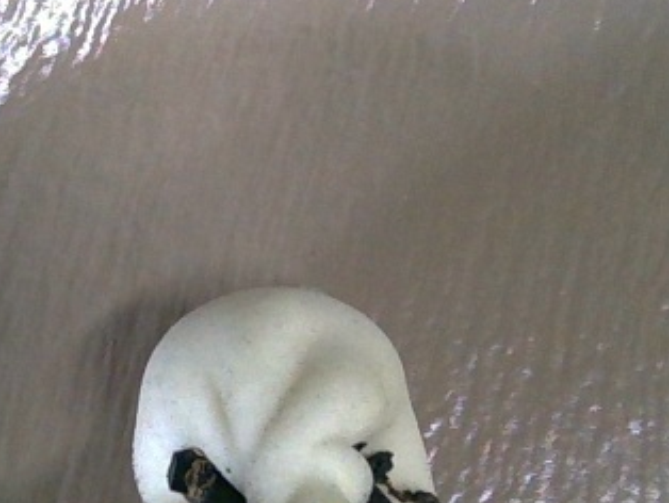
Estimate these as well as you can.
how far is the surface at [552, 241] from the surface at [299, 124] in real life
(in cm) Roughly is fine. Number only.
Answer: 4
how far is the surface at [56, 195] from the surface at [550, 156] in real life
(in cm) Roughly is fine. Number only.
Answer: 8
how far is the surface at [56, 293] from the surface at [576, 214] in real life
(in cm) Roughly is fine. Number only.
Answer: 8
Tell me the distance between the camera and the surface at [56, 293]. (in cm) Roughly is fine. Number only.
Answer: 12
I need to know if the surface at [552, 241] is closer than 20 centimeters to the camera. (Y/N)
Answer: Y
